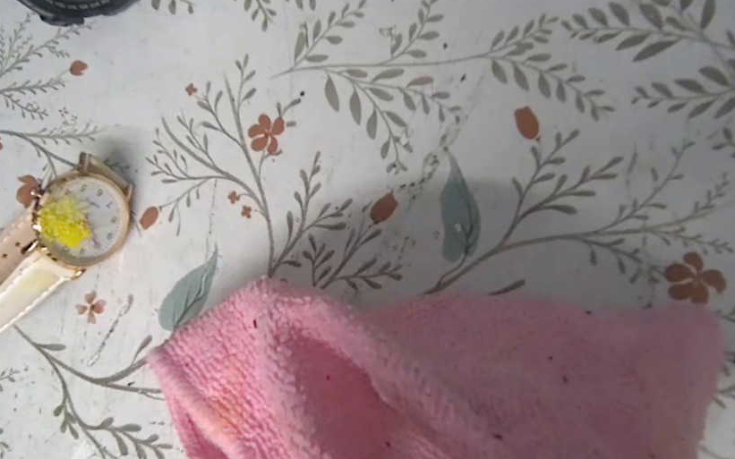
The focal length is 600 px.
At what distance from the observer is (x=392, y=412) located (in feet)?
0.46

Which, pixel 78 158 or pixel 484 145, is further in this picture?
pixel 78 158

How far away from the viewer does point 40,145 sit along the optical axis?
0.750 ft

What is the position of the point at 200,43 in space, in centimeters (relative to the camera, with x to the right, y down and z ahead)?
(-6.0, -6.1, 21.8)

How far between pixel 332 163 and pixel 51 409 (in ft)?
0.44

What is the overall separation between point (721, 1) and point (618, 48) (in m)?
0.03

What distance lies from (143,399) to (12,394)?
56 millimetres

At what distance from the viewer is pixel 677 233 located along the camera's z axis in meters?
0.18

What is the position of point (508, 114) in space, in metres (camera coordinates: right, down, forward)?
(0.044, -0.033, 0.191)

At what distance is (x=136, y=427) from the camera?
20.7cm

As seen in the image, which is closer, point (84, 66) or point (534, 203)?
point (534, 203)

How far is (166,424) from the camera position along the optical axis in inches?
8.06

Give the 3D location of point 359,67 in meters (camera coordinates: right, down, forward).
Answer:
(-0.003, -0.049, 0.204)

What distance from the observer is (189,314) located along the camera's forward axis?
0.21 meters

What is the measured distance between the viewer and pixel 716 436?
0.17 meters

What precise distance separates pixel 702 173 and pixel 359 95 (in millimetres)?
106

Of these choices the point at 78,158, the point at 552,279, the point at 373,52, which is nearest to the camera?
the point at 552,279

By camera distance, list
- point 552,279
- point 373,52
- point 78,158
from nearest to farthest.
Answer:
point 552,279 → point 373,52 → point 78,158

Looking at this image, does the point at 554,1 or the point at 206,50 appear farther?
the point at 206,50

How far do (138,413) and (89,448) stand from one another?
23 millimetres

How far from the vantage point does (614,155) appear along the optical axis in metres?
0.18

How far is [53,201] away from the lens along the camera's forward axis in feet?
0.64

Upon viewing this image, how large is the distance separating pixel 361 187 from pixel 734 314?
115 mm
